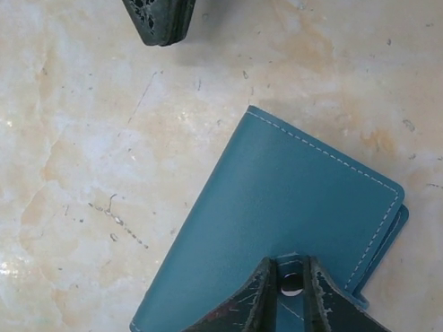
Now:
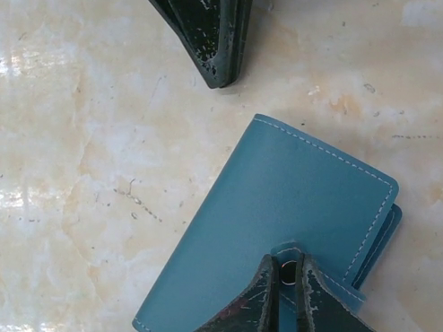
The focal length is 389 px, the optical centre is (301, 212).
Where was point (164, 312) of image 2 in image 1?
out of view
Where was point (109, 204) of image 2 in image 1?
[83, 220]
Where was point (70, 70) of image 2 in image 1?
[33, 43]
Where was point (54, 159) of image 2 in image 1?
[10, 155]
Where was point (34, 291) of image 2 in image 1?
out of view
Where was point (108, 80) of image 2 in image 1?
[86, 65]
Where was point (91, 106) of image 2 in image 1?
[61, 95]
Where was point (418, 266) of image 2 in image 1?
[432, 326]
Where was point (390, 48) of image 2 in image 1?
[439, 81]
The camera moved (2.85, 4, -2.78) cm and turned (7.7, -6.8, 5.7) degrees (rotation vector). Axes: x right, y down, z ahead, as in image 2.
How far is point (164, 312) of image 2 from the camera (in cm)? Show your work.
Same point in image 1: out of view, so can't triangulate
Depth by eye ≈ 15.6 cm
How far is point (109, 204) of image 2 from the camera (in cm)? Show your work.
Same point in image 1: (83, 220)
Lens distortion: small
With the camera's turn undone = (83, 220) rotated by (-7.7, 6.8, -5.7) degrees = (142, 289)
Disparity in y = 289 - 204 = 85 px
Pixels from centre = 289 - 212 = 77 px
Depth = (focal length · move down - pixels from centre · move ahead) / disparity = (389 · 4 - 77 · (-2.78)) / 85 = (1556 - (-214.06)) / 85 = 1770.06 / 85 = 20.8 cm
